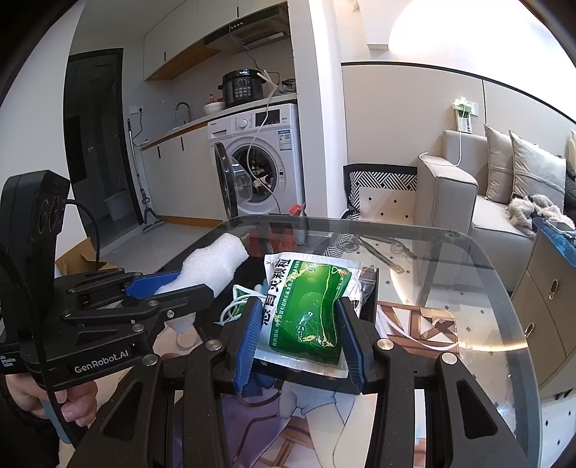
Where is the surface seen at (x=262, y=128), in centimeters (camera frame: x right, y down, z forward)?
(-19.7, -65.3, 105.5)

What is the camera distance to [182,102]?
5.606ft

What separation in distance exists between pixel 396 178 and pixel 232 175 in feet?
3.67

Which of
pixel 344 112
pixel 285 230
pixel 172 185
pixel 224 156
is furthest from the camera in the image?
pixel 172 185

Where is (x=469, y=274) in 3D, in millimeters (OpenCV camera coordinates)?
(327, 48, 329)

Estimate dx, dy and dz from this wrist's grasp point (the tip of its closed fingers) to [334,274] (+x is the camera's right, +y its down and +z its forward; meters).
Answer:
(0.021, -0.020, 0.008)

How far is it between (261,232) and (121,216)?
309.3 centimetres

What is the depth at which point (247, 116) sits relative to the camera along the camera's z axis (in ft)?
3.45

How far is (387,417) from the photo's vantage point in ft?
0.14

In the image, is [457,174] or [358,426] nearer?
[358,426]

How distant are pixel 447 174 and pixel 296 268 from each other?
0.88m

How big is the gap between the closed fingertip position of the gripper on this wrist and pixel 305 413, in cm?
12.7

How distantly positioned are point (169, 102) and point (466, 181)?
2.77 meters

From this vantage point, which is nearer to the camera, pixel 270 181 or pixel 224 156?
pixel 224 156

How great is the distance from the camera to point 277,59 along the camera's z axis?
50.23 inches

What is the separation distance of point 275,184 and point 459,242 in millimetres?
1004

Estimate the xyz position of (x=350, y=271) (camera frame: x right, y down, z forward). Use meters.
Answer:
(0.033, 0.015, 0.141)

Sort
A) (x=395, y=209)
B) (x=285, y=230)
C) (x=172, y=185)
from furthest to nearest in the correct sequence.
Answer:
1. (x=172, y=185)
2. (x=395, y=209)
3. (x=285, y=230)

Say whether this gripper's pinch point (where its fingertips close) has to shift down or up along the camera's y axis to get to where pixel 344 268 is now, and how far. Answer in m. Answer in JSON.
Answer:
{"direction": "up", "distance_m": 0.024}

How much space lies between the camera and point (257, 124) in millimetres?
1053

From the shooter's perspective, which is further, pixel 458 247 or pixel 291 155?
pixel 291 155

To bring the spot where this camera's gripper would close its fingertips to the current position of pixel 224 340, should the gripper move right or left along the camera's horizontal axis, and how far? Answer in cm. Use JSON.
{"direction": "left", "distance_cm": 3.2}

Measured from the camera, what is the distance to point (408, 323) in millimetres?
249

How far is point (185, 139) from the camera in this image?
1.42 meters

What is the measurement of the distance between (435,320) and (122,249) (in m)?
2.33

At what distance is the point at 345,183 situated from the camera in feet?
5.07

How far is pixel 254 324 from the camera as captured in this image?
4.02 inches
